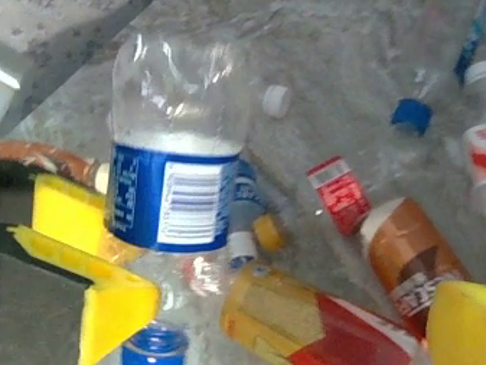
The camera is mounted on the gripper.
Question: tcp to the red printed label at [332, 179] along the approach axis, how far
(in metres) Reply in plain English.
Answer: The along-axis distance from the fingertips to the red printed label at [332, 179] works out to 0.31 metres.

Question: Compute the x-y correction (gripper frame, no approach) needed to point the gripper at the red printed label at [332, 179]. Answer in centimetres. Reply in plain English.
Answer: Aligning the claw with the red printed label at [332, 179] in the gripper's own frame takes 11 centimetres right and 18 centimetres down.

